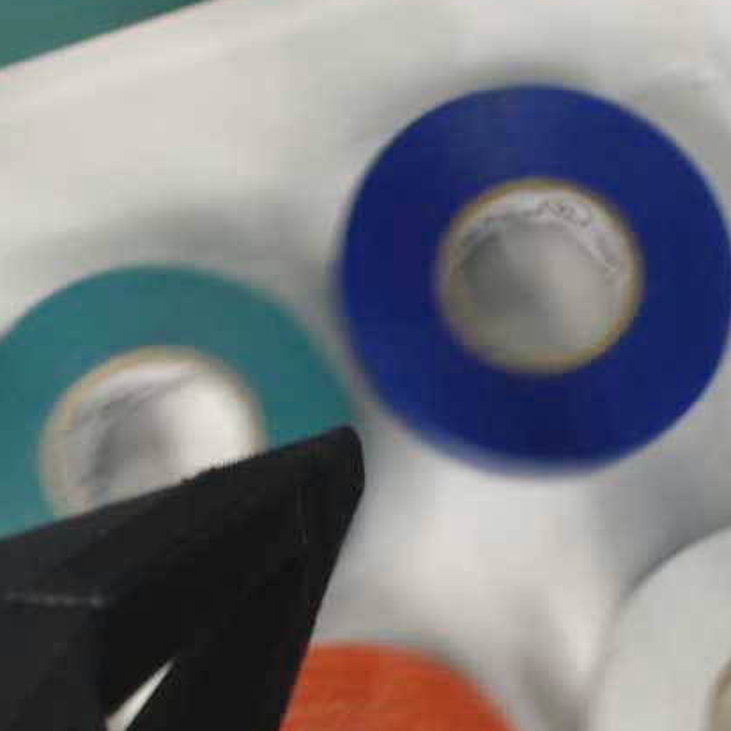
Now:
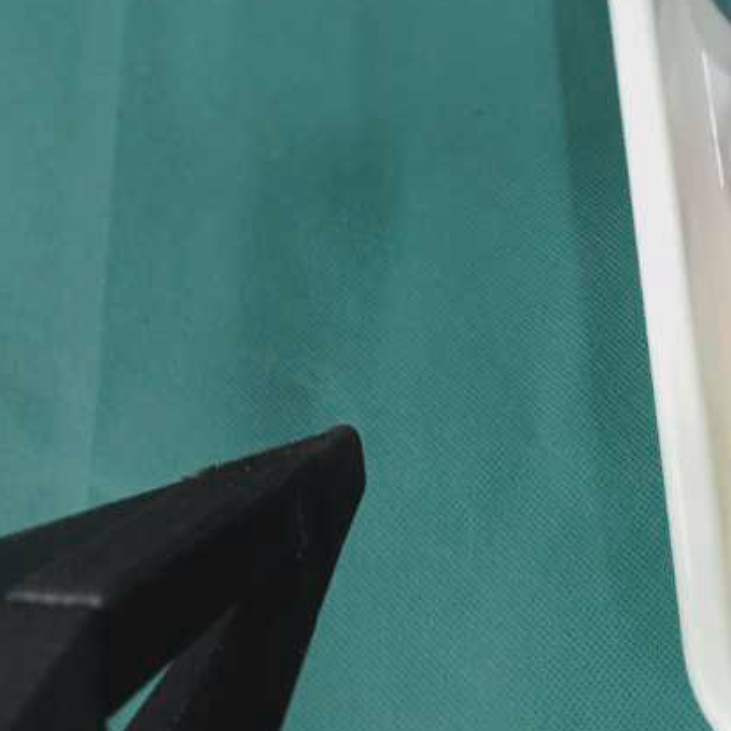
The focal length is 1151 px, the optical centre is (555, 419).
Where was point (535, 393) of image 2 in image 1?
out of view
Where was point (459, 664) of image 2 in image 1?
out of view
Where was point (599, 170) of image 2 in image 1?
out of view
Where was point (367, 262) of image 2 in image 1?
out of view
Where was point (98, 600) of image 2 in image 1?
on the gripper
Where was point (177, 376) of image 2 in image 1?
out of view
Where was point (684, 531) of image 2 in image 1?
out of view
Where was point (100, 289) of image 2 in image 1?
out of view
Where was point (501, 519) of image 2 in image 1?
out of view
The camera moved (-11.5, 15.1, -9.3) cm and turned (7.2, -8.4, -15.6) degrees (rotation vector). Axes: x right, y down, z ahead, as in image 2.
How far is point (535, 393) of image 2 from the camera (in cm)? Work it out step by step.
In image 1: out of view, so can't triangulate
Estimated depth ≈ 28.4 cm
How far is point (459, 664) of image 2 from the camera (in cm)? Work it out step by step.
In image 1: out of view, so can't triangulate
Estimated depth ≈ 26.3 cm
